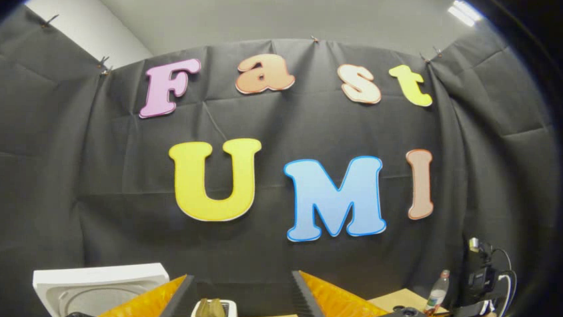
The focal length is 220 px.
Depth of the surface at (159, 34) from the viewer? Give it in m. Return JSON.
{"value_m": 1.920}

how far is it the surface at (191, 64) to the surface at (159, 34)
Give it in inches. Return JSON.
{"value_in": 76.3}

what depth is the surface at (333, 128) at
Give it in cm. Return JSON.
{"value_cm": 77.9}

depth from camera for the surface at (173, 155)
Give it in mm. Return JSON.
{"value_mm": 722}

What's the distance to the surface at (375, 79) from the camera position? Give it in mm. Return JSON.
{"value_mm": 841}

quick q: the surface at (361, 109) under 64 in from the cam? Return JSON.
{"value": true}

